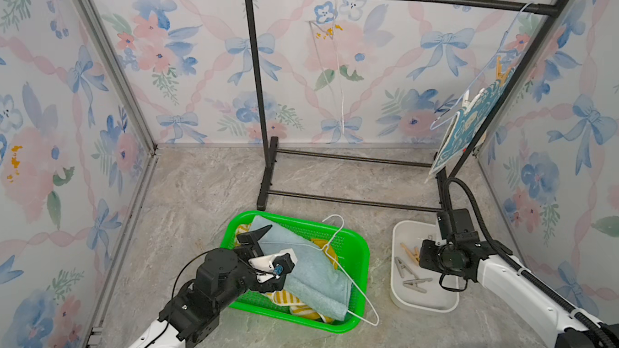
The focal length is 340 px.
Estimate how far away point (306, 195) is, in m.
1.09
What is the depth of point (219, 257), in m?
0.60
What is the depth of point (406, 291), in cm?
90.1
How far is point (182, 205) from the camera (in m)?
1.07
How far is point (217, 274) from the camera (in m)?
0.57
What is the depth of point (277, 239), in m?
0.90
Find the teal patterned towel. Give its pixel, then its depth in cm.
(465, 123), 84.0 cm
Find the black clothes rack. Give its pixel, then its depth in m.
(444, 208), 1.055 m
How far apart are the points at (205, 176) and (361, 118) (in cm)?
57.0
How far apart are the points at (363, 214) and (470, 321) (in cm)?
39.1
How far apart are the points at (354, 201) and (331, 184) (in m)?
0.11
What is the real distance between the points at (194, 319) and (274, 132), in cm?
77.1
